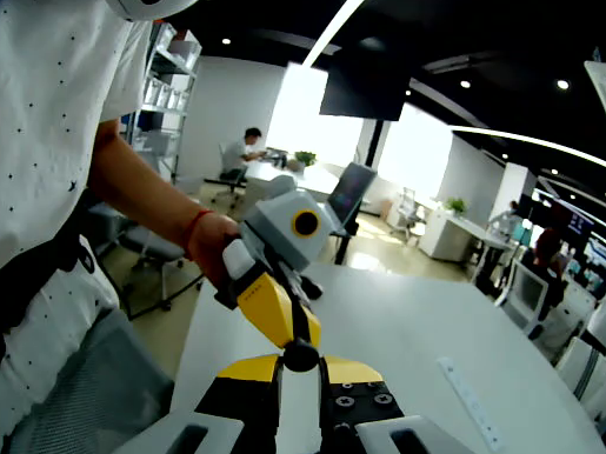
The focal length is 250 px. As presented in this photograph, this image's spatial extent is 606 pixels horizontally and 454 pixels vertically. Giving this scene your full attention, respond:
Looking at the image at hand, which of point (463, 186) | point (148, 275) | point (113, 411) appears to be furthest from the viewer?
point (463, 186)

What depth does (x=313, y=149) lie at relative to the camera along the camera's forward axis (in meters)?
4.19

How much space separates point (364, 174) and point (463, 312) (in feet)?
2.12

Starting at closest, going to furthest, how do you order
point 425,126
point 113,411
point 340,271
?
point 113,411 → point 340,271 → point 425,126

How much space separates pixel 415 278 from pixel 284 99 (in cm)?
379.4

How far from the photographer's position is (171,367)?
1000mm

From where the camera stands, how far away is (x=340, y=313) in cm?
60.7

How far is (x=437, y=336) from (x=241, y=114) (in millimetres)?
4117

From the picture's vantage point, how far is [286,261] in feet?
0.79

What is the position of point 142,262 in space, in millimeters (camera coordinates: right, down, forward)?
(-1191, 255, 1580)

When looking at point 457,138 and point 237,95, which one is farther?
point 457,138

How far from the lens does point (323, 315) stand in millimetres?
580

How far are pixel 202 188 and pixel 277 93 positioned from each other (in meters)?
2.01

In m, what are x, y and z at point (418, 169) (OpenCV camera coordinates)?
(2.382, -1.197, 4.707)

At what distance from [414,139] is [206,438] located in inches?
209.31

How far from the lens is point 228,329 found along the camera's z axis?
455 millimetres

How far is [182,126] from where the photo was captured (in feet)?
9.24

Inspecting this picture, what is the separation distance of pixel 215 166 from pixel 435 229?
150.19 inches

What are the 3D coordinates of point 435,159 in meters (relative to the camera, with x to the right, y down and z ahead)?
(2.828, -1.465, 4.669)

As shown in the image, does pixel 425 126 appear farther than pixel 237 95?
Yes

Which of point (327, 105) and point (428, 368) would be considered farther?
point (327, 105)

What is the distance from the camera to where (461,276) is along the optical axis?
3345 millimetres

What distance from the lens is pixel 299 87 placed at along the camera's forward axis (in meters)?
3.78
